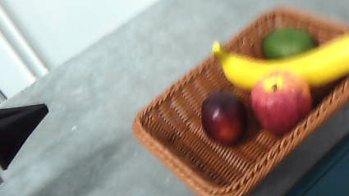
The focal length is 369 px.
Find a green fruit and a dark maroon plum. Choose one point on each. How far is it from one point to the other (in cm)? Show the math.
Green fruit: pixel (287, 42), depth ≈ 49.3 cm
Dark maroon plum: pixel (223, 117), depth ≈ 43.3 cm
Offset across the image ≈ 13.5 cm
Depth offset = 49.3 - 43.3 = 6.0 cm
Straight-line distance = √(offset across the image² + depth offset²) = √(13.5² + 6.0²) = 14.8 cm
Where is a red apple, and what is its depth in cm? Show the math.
Position in the image: (281, 101)
Opposite edges: (256, 117), (307, 83)
Size in the image = √((307 - 256)² + (117 - 83)²) = 61 px
Physical size ≈ 7.0 cm
Depth = focal length · physical size / size in the image = 369 · 7.0 / 61 = 42.3 cm
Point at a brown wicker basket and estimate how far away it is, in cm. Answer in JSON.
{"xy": [181, 140], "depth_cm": 50.2}
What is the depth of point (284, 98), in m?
0.413
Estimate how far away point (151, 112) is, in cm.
48.3
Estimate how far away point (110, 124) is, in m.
0.577
